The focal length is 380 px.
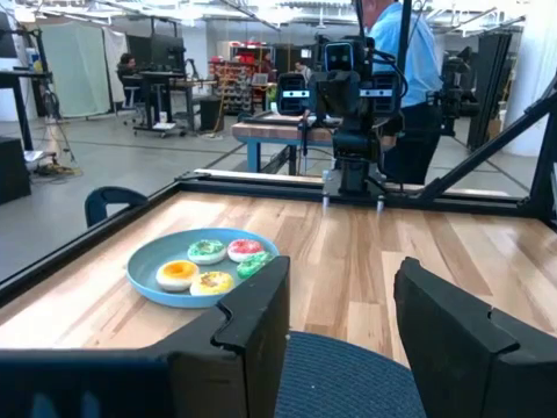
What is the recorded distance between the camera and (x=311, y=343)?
363 millimetres

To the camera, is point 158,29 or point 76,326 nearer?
point 76,326

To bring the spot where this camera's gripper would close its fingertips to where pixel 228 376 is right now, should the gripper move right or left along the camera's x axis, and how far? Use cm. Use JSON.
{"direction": "left", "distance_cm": 2.7}

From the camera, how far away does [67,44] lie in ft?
12.03

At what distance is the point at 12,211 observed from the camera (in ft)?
10.92

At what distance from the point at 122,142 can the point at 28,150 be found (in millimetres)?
1415

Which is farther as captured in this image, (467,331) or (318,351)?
(318,351)

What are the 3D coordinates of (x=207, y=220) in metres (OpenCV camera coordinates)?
(-0.124, 0.020, 0.679)

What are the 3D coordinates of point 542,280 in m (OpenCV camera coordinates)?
(0.361, 0.098, 0.477)

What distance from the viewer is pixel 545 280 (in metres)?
0.48

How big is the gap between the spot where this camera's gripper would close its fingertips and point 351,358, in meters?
0.27

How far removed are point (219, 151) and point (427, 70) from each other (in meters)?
3.64

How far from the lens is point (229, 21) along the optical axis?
16.197 ft

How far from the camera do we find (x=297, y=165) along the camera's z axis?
2.27m

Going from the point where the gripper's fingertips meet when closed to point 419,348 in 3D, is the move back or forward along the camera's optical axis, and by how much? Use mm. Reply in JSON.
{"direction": "back", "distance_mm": 25}

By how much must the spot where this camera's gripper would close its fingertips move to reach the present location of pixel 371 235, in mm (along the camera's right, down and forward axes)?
(136, 24, 508)

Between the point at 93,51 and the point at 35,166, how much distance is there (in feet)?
4.61

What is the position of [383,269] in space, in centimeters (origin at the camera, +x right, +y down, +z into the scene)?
(14.5, 8.4, 50.3)

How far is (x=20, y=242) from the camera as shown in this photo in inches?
109.72

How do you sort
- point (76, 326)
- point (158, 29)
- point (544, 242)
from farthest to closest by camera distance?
point (158, 29) > point (544, 242) > point (76, 326)

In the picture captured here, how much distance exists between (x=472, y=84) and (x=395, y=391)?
14.635 ft

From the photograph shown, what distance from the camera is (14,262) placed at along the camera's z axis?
2505mm

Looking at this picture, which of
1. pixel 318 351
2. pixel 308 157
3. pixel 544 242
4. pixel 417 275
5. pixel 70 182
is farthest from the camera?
pixel 70 182

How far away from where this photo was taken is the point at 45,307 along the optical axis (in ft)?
1.40

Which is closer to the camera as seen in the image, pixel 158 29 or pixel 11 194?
pixel 11 194

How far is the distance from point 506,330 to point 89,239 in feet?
1.95

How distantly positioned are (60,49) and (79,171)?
1.26m
